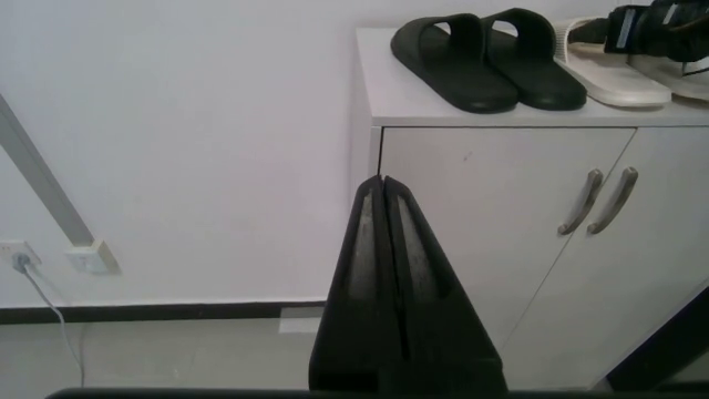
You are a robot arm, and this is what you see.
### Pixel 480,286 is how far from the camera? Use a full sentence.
Measured from the camera, pixel 480,286 is 54.4 centimetres away.

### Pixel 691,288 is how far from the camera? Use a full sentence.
Measured from the camera, pixel 691,288 is 60.5 centimetres away.

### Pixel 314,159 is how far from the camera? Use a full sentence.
Measured from the camera, pixel 314,159 is 73.0 centimetres away.

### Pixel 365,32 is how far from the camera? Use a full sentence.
Measured from the camera, pixel 365,32 is 55.8 centimetres away.

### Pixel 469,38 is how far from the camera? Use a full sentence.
Measured from the camera, pixel 469,38 is 42.9 centimetres away.

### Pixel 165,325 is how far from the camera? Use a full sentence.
Measured from the camera, pixel 165,325 is 103.1 centimetres away.

